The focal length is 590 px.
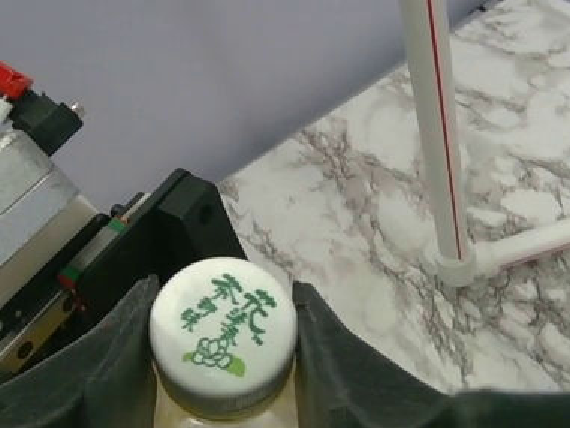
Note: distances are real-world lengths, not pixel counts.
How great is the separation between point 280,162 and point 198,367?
0.608 m

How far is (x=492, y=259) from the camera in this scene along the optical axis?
0.525m

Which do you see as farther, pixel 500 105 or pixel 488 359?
pixel 500 105

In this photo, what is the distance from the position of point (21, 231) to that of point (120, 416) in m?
0.080

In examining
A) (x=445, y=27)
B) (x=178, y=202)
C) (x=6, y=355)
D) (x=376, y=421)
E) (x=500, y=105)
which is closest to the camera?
(x=376, y=421)

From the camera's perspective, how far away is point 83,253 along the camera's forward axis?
0.189 m

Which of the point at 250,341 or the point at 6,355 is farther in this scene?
the point at 6,355

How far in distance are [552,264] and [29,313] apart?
0.480 meters

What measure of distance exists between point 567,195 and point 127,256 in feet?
1.641

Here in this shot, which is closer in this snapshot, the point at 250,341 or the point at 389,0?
the point at 250,341

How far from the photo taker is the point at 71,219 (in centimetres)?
18.5

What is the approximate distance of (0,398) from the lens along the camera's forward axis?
0.077 meters

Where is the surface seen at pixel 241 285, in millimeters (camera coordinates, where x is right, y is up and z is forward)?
(-9, -15, 121)

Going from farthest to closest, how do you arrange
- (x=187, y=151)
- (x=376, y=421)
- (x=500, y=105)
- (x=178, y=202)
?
(x=187, y=151) > (x=500, y=105) > (x=178, y=202) > (x=376, y=421)

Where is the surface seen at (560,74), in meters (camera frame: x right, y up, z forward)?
(0.309, 0.157, 0.672)

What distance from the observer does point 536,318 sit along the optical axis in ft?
1.674

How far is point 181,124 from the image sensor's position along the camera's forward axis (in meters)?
0.683

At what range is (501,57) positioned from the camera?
714 millimetres

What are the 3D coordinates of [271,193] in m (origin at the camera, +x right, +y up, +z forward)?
(-0.016, 0.024, 0.686)

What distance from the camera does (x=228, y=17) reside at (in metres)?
0.635

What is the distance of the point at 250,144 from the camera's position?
756 mm

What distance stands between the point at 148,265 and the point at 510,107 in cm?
56.2

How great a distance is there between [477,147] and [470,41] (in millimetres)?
181
